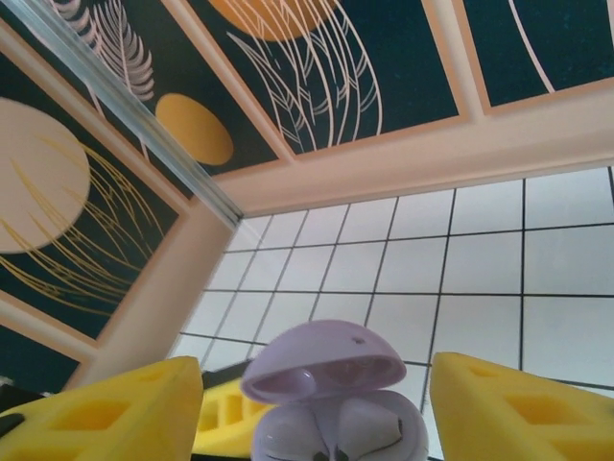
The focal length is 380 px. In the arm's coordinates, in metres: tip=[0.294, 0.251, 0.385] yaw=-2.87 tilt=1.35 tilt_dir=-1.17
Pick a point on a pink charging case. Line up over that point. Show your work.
Pink charging case: at (322, 364)
Where the gripper would land: (334, 390)
Error right in the picture ~ 0.000 m
Error up in the picture ~ 0.005 m
Picture right, in the arm's axes = (cos(yaw), sin(yaw)) = (cos(-2.87), sin(-2.87)) = (-0.963, -0.268)
Picture up, in the arm's axes = (-sin(yaw), cos(yaw)) = (0.268, -0.963)
Move = error right * picture right + error up * picture up = 0.000 * (-0.963, -0.268) + 0.005 * (0.268, -0.963) = (0.001, -0.005) m
Goal = tip + move = (0.294, 0.251) + (0.001, -0.005) = (0.295, 0.246) m
Length of the move = sqrt(0.001**2 + (-0.005)**2) = 0.005 m
Lined up to begin with (within 0.02 m)? 0.005 < 0.02, so yes
